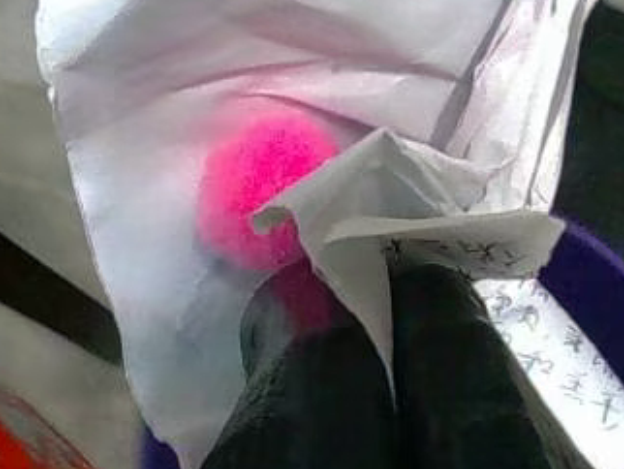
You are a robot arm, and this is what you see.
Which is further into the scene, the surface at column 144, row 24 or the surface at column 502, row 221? the surface at column 144, row 24
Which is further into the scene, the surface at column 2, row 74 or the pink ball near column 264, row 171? the surface at column 2, row 74
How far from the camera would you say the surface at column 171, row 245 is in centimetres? about 10.6 cm
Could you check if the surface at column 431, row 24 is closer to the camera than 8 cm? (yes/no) no
